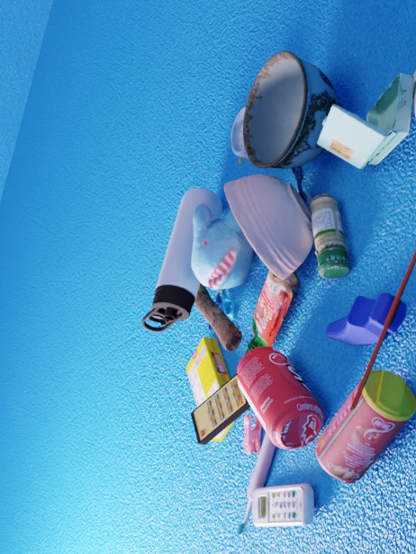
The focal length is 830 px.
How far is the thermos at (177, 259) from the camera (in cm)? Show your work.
Edges: (206, 188), (160, 331)
True span across the line of sight ≈ 24.3 cm
Apparent span = √((206 − 160)² + (331 − 188)²) = 150 px
Distance from the camera = focal length × true span ÷ apparent span = 830 × 24.3 ÷ 150 = 134.5 cm
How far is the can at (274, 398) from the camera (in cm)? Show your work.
Edges: (250, 350), (307, 444)
True span across the line of sight ≈ 14.3 cm
Apparent span = √((307 − 250)² + (444 − 350)²) = 110 px
Distance from the camera = focal length × true span ÷ apparent span = 830 × 14.3 ÷ 110 = 107.9 cm
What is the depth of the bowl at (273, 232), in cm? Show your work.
Edges: (237, 178), (292, 274)
True span across the line of sight ≈ 14.7 cm
Apparent span = √((292 − 237)² + (274 − 178)²) = 111 px
Distance from the camera = focal length × true span ÷ apparent span = 830 × 14.7 ÷ 111 = 109.9 cm
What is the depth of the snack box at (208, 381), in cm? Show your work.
Edges: (198, 344), (225, 436)
True span across the line of sight ≈ 15.0 cm
Apparent span = √((225 − 198)² + (436 − 344)²) = 96 px
Distance from the camera = focal length × true span ÷ apparent span = 830 × 15.0 ÷ 96 = 129.7 cm
